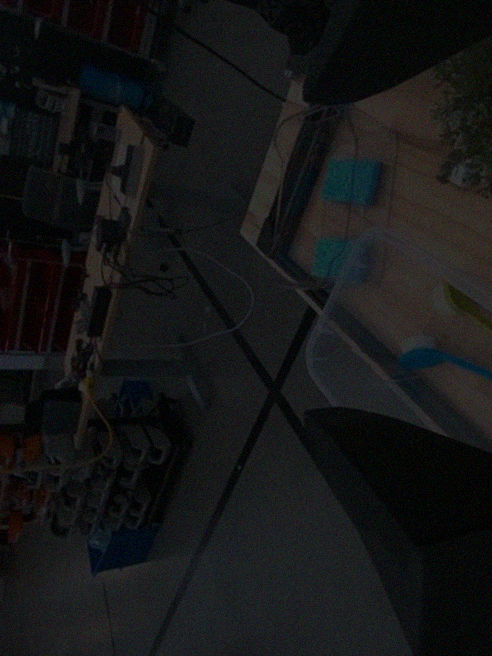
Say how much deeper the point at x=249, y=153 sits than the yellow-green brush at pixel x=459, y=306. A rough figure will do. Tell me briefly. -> 2.1 m behind.
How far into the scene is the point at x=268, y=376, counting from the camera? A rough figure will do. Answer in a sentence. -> Its depth is about 2.3 m.
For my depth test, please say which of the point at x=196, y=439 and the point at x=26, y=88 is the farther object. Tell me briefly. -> The point at x=26, y=88.
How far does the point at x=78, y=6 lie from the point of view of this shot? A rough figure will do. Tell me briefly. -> About 3.5 m.
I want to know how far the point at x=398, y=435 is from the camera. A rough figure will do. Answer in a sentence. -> The depth is 0.1 m.
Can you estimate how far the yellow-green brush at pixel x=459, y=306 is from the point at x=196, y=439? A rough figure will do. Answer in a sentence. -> It's about 2.7 m.
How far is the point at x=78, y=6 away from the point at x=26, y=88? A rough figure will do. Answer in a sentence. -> They're about 0.8 m apart.
